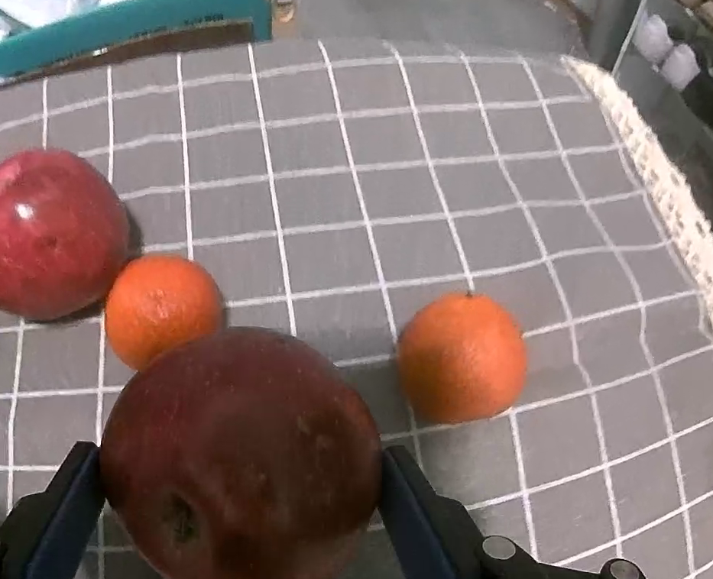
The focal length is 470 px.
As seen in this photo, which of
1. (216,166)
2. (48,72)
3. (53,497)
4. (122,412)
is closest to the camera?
(53,497)

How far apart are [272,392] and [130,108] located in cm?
19.9

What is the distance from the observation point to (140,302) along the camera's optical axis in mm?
143

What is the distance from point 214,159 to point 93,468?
0.552 feet

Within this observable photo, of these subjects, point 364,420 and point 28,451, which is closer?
point 364,420

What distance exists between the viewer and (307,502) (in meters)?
0.086

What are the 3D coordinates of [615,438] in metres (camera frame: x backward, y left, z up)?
(-0.173, -0.115, -0.058)

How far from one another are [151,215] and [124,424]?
13.7cm

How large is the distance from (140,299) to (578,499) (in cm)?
18.3

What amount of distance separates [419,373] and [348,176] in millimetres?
112

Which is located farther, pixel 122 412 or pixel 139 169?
pixel 139 169

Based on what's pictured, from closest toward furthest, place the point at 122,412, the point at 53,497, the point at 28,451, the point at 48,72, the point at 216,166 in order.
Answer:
the point at 53,497 → the point at 122,412 → the point at 28,451 → the point at 216,166 → the point at 48,72

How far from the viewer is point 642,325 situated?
19.2 centimetres

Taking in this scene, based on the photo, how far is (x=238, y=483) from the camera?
0.083 meters

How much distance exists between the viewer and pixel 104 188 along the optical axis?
0.159m

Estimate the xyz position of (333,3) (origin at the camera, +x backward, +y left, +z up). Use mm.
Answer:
(-1035, 14, 719)

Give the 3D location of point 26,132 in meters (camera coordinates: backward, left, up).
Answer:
(-0.207, 0.178, 0.095)

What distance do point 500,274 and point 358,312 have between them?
69 millimetres

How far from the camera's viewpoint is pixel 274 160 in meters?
0.225

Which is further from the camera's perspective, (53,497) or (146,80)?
(146,80)

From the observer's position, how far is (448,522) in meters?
0.082

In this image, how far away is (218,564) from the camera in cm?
8.1

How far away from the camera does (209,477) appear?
0.082 meters
